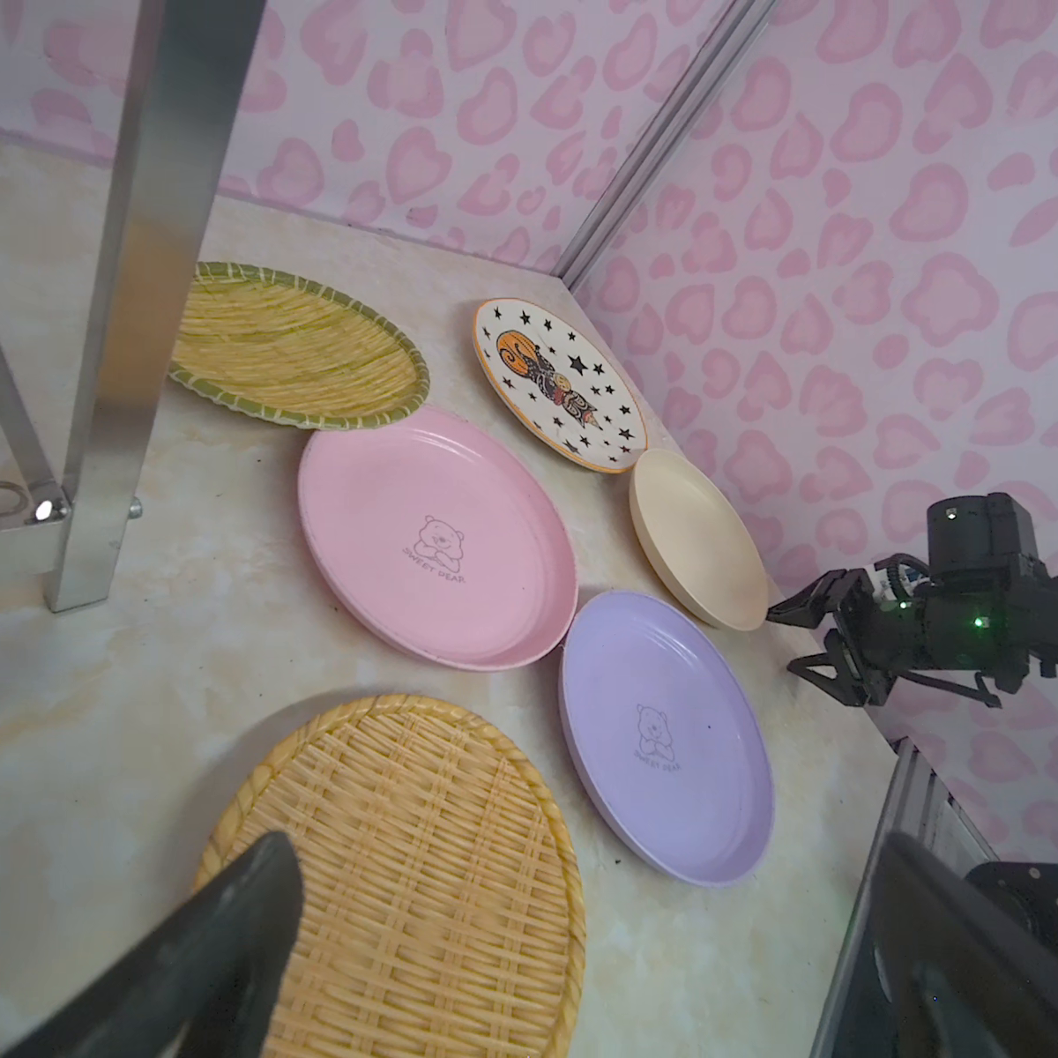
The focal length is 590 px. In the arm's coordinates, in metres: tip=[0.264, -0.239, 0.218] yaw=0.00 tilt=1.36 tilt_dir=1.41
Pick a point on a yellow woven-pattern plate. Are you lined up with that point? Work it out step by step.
Yellow woven-pattern plate: at (440, 938)
Going straight down, the gripper lands at: (222, 1055)
Offset right in the picture: about 0.072 m
Offset up in the picture: about 0.043 m
Picture right, in the arm's axes = (cos(yaw), sin(yaw)) = (cos(0.00), sin(0.00)) = (1.000, 0.000)
Picture up, in the arm's axes = (-sin(yaw), cos(yaw)) = (0.000, 1.000)
Move = offset right * picture right + offset up * picture up = 0.072 * (1.000, 0.000) + 0.043 * (0.000, 1.000) = (0.072, 0.043) m
Goal = tip + move = (0.264, -0.239) + (0.072, 0.043) = (0.336, -0.196) m
Distance to move = sqrt(0.072^2 + 0.043^2) = 0.084 m
Lined up (within 0.02 m)? 0.084 >= 0.02, so no
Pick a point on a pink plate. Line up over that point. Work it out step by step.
Pink plate: at (435, 531)
Going straight down, the gripper lands at: (222, 1055)
Offset right in the picture: about 0.023 m
Offset up in the picture: about 0.263 m
Picture right, in the arm's axes = (cos(yaw), sin(yaw)) = (cos(0.00), sin(0.00)) = (1.000, 0.000)
Picture up, in the arm's axes = (-sin(yaw), cos(yaw)) = (0.000, 1.000)
Move = offset right * picture right + offset up * picture up = 0.023 * (1.000, 0.000) + 0.263 * (0.000, 1.000) = (0.023, 0.263) m
Goal = tip + move = (0.264, -0.239) + (0.023, 0.263) = (0.287, 0.024) m
Distance to move = sqrt(0.023^2 + 0.263^2) = 0.264 m
Lined up already (within 0.02 m)? 0.264 >= 0.02, so no
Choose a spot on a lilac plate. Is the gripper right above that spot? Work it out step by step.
Lilac plate: at (658, 718)
Going straight down, the gripper lands at: (222, 1055)
Offset right in the picture: about 0.226 m
Offset up in the picture: about 0.205 m
Picture right, in the arm's axes = (cos(yaw), sin(yaw)) = (cos(0.00), sin(0.00)) = (1.000, 0.000)
Picture up, in the arm's axes = (-sin(yaw), cos(yaw)) = (0.000, 1.000)
Move = offset right * picture right + offset up * picture up = 0.226 * (1.000, 0.000) + 0.205 * (0.000, 1.000) = (0.226, 0.205) m
Goal = tip + move = (0.264, -0.239) + (0.226, 0.205) = (0.490, -0.034) m
Distance to move = sqrt(0.226^2 + 0.205^2) = 0.305 m
Lined up (within 0.02 m)? 0.305 >= 0.02, so no
